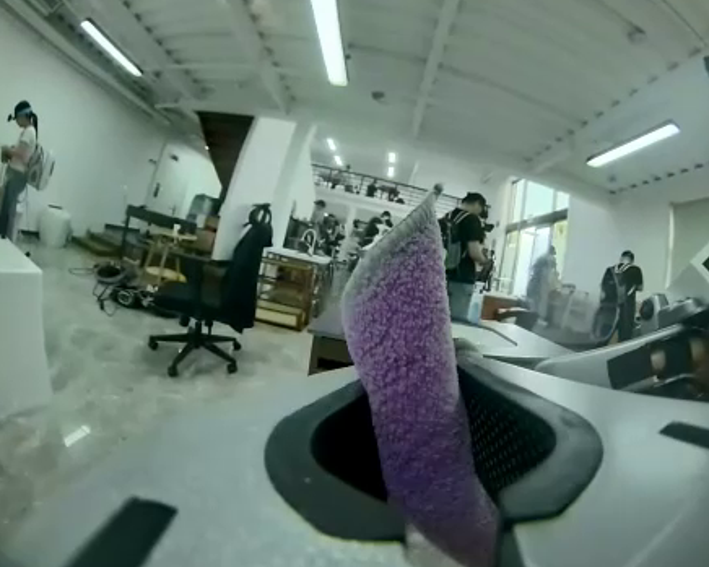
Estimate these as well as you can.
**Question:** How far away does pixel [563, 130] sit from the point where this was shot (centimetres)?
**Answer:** roughly 189.4 centimetres

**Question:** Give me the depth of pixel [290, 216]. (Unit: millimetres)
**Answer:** roughly 3736 millimetres

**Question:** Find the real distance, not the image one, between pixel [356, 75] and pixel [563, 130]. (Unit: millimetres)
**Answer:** roughly 2670 millimetres

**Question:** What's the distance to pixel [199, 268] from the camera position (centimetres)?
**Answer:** roughly 148.9 centimetres

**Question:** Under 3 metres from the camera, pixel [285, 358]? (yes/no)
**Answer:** yes

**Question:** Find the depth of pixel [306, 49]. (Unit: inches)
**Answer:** roughly 79.4 inches

